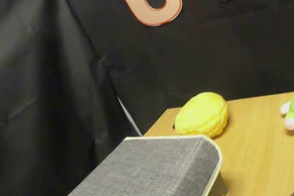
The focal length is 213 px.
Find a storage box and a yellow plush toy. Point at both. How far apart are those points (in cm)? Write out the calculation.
Storage box: at (144, 195), depth ≈ 24.8 cm
Yellow plush toy: at (202, 115), depth ≈ 55.5 cm
Gap across the image ≈ 17.0 cm
Depth gap = 55.5 − 24.8 = 30.7 cm
Total distance = √(gap across the image² + depth gap²) = √(17.0² + 30.7²) = 35.1 cm
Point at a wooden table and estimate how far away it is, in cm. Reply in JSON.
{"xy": [293, 163], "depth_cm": 36.2}
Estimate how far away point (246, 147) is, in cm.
47.6
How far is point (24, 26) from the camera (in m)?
0.781
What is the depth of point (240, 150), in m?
0.476
